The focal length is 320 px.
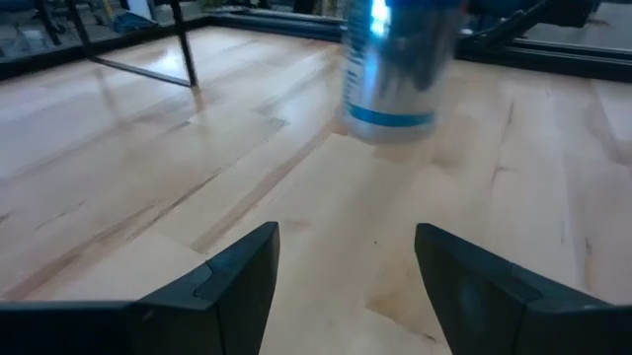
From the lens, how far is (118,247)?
0.576 ft

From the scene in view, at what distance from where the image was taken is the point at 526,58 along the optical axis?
413mm

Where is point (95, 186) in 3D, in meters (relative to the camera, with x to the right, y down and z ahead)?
(-0.154, 0.004, 0.219)

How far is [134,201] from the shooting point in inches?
8.12

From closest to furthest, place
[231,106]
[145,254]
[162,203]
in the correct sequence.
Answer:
[145,254] → [162,203] → [231,106]

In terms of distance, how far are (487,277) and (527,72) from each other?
0.44 m

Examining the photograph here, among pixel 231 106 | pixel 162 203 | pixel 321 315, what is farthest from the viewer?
pixel 231 106

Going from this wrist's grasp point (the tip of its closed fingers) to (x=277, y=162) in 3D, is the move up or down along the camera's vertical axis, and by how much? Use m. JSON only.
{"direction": "up", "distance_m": 0.033}

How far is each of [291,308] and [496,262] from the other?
0.324 feet

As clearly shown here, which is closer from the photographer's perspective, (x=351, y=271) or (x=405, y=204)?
(x=351, y=271)

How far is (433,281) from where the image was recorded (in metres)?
0.09

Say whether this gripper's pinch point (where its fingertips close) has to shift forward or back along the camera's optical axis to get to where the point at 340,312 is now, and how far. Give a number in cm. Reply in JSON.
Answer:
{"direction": "forward", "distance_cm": 3.6}

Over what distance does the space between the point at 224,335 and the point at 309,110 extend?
273mm

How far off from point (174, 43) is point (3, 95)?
0.24m

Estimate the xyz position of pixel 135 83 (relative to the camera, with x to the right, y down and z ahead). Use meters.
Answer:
(-0.218, -0.116, 0.377)

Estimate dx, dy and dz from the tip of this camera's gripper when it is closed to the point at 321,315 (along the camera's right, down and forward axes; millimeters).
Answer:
(-9, 42, 34)

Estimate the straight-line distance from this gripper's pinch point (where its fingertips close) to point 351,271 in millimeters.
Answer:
60

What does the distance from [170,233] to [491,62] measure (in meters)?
0.45

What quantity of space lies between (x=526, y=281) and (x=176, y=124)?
29.7cm

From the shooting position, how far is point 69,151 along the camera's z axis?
0.26 m

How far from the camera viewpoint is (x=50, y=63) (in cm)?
41.9

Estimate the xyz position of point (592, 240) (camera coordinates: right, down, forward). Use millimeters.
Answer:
(156, 34, 180)

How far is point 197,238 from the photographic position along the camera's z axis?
0.18 meters

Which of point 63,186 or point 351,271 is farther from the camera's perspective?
point 63,186

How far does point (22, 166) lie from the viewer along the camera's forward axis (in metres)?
0.24

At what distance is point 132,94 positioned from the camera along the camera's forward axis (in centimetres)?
35.2

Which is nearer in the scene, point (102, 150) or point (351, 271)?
point (351, 271)
